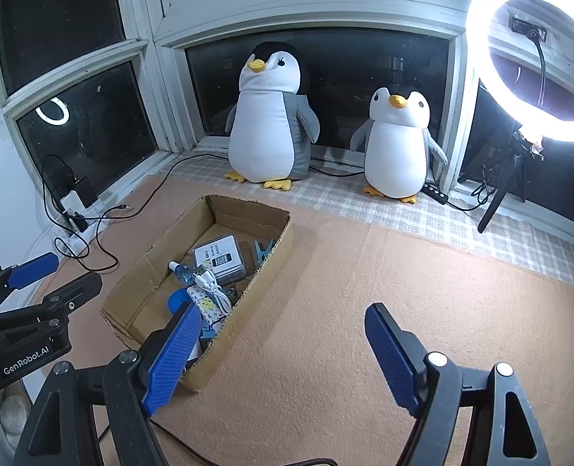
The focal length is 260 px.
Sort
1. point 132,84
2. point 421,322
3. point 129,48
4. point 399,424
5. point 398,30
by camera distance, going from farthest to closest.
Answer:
point 132,84
point 129,48
point 398,30
point 421,322
point 399,424

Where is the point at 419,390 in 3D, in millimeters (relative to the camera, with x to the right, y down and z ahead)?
(41, 48, 59)

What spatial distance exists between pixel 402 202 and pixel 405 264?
154 mm

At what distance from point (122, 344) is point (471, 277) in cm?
53.3

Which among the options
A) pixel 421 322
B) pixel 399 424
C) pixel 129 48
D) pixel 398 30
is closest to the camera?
pixel 399 424

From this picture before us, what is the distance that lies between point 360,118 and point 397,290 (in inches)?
14.78

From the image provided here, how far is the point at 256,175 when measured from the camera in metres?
0.52

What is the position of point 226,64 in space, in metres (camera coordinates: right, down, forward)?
(-0.152, -0.430, 0.537)

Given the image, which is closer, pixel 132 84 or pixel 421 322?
pixel 421 322

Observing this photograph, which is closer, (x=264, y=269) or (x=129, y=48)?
(x=264, y=269)

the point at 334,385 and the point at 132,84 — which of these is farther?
the point at 132,84

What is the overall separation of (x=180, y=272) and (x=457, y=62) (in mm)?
582

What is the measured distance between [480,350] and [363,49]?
54.4 cm

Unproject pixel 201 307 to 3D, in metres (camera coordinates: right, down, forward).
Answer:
(-0.106, 0.093, 0.300)

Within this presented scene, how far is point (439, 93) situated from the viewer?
38.1 cm

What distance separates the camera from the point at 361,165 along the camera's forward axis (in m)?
0.54

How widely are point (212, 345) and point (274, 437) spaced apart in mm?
122

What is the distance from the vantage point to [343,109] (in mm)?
509

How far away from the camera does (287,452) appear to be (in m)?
0.19

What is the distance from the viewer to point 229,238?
37.5 cm

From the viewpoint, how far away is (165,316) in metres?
0.32

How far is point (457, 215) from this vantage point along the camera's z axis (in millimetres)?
418

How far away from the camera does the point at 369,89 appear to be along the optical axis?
0.45m
